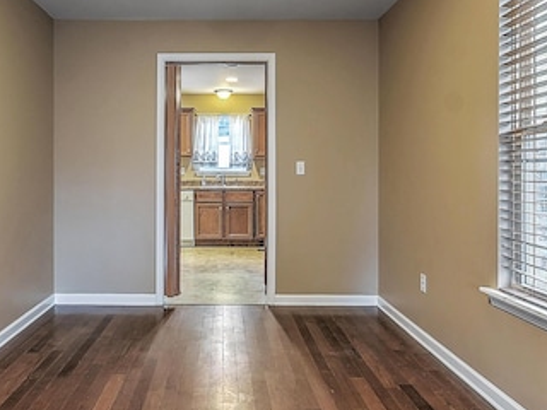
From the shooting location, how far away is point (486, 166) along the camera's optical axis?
8.00ft

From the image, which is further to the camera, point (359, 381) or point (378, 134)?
point (378, 134)

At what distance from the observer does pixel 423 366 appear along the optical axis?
283 centimetres

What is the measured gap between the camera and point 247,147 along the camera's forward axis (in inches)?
298

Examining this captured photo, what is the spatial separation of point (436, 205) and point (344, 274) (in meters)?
1.26

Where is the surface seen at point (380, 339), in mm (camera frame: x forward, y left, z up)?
(3266, -690, -885)

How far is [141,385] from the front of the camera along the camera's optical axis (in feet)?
8.00

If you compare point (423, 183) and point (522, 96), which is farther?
point (423, 183)

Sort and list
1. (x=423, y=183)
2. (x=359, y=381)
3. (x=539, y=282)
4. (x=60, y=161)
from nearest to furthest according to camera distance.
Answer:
1. (x=539, y=282)
2. (x=359, y=381)
3. (x=423, y=183)
4. (x=60, y=161)

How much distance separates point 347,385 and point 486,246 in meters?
0.99

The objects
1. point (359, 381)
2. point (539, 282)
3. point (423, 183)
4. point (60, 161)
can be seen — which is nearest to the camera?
point (539, 282)

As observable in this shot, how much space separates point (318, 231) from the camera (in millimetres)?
3993

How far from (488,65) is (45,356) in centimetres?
292

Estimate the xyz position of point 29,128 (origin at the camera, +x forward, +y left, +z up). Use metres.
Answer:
(3.22, 1.78, 0.56)

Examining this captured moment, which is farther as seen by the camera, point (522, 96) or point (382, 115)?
point (382, 115)

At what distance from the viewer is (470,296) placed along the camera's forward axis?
261cm

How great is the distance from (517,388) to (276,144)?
2.37 meters

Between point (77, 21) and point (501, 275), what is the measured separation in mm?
3490

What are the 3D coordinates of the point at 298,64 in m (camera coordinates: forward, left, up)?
(3.87, -0.19, 1.17)

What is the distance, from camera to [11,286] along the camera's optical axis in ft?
9.84

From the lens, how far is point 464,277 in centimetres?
267

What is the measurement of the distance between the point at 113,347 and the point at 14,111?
1694mm

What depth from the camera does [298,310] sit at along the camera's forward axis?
3884 mm
